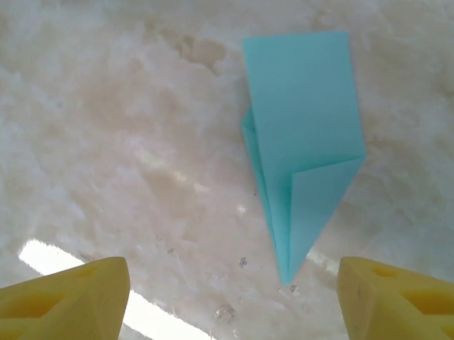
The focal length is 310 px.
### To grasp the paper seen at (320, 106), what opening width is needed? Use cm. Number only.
9.5

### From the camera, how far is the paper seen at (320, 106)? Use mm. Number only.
259

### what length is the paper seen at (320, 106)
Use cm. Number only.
16.7

